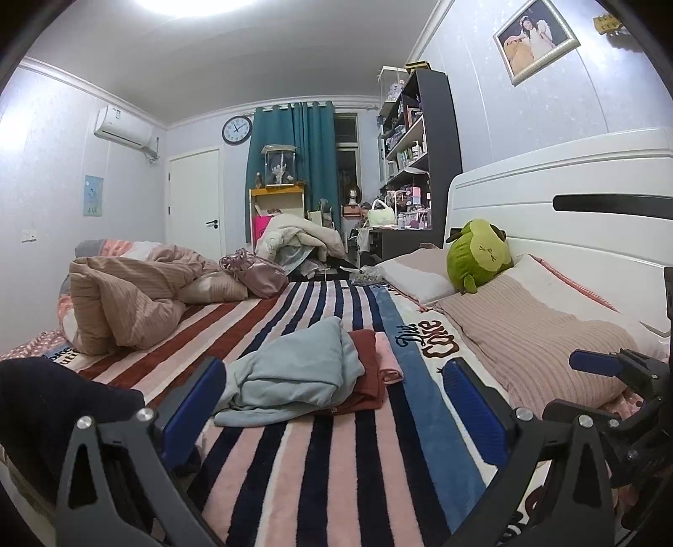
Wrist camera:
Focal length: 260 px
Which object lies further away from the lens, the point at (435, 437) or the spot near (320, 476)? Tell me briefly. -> The point at (435, 437), I'd say.
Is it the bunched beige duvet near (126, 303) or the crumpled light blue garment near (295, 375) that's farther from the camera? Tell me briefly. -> The bunched beige duvet, it's more distant.
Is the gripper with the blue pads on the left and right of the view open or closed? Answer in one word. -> Open
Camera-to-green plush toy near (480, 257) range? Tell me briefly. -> The depth is 0.74 m.
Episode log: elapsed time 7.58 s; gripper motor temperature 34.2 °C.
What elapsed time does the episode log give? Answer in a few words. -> 7.58 s
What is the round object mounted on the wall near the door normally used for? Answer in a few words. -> Telling the time
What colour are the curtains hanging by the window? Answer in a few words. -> Teal
